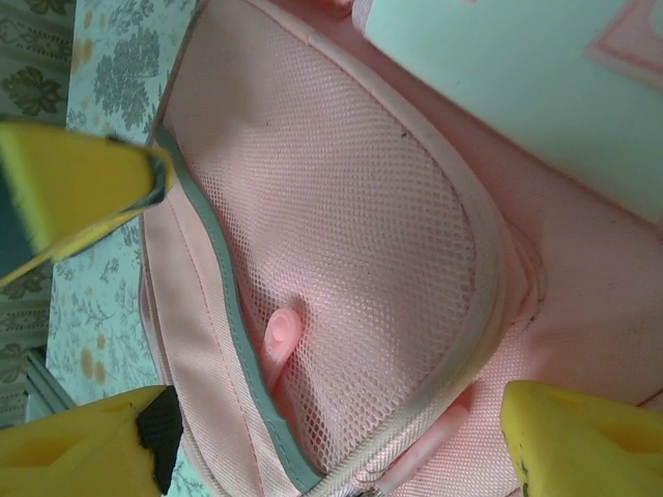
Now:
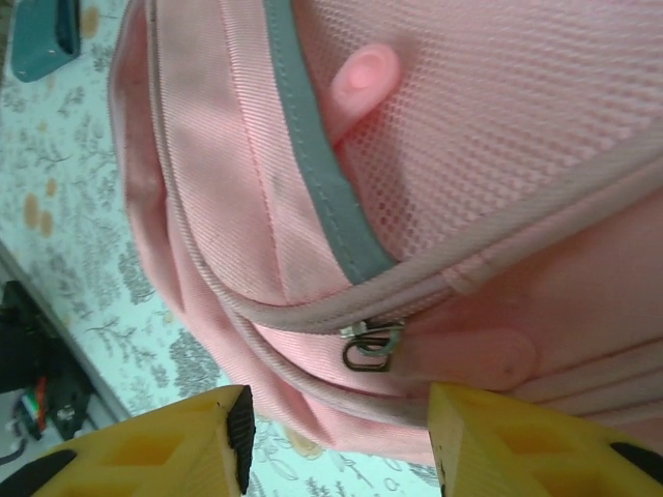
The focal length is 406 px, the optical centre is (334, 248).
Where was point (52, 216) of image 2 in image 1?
[104, 367]
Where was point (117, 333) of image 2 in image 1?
hidden
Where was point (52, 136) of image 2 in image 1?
[97, 298]
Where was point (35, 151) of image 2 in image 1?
[85, 311]
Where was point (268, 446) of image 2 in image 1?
out of view
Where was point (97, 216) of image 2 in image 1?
[141, 365]
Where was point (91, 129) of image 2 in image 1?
[127, 292]
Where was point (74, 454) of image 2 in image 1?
on the gripper
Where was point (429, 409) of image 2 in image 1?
on the gripper
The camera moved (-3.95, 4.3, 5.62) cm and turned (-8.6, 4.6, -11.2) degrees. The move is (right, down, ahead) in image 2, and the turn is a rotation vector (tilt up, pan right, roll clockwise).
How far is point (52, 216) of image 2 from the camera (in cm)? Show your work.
Match in image 1: (104, 367)
Lens distortion: small
Corrected for the turn = (104, 367) rotated by (8.6, -4.6, 11.2) degrees = (52, 257)
Shift in y = 257 - 216 = 41 px
Pixels from centre = 257 - 248 = 9 px
Depth = (focal length * move down - pixels from centre * move ahead) / shift = (406 * 4.3 - 9 * 5.62) / 41 = (1745.8 - 50.58) / 41 = 1695.22 / 41 = 41.3 cm
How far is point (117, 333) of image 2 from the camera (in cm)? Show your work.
Match in image 1: hidden, so can't triangulate
Depth by eye ≈ 34.1 cm
